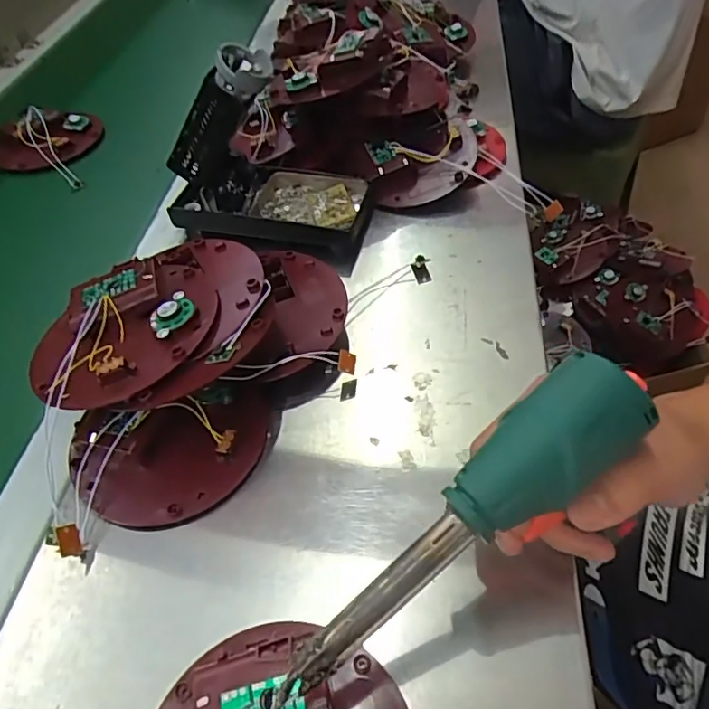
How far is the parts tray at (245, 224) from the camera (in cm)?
48.6
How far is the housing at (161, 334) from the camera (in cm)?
34.8
